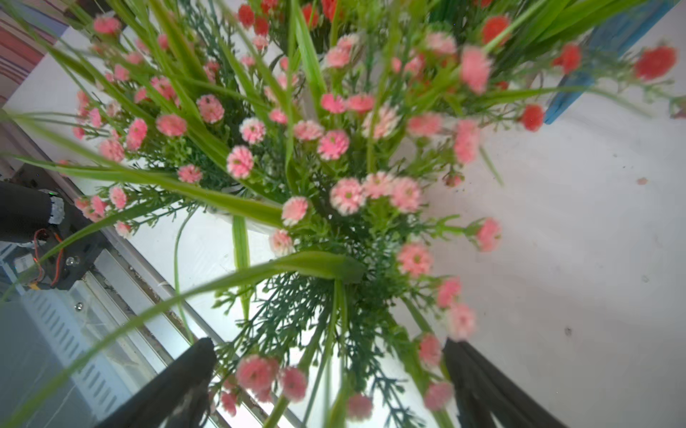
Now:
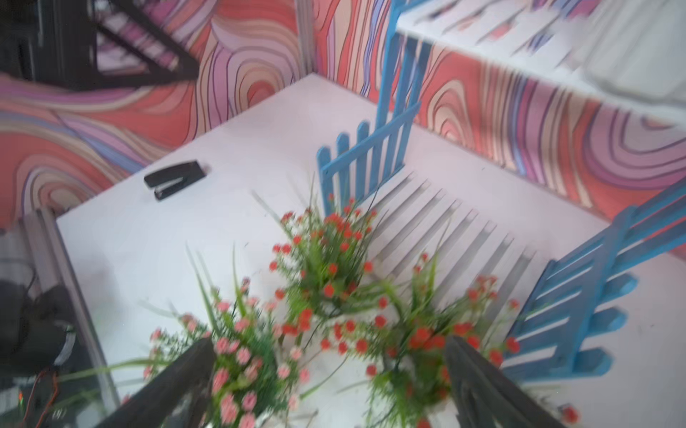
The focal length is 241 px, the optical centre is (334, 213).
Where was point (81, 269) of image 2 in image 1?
[45, 143]
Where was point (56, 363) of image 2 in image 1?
[51, 222]
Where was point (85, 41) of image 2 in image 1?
moved
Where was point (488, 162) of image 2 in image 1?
out of view
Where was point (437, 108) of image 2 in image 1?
out of view
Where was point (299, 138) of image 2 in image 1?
out of view
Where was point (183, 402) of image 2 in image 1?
on the gripper
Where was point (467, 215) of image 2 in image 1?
out of view
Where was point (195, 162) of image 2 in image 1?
out of view
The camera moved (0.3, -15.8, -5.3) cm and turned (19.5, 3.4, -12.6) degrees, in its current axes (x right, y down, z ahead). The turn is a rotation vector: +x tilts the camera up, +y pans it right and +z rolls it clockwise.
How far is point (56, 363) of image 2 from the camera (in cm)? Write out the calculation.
Match in image 1: (51, 222)
Lens distortion: small, but non-square pixels can throw off triangulation
Depth by eye ≈ 32.1 cm
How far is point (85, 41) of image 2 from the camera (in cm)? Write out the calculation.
Match in image 1: it moved, so can't triangulate
Depth by eye ≈ 13.9 cm
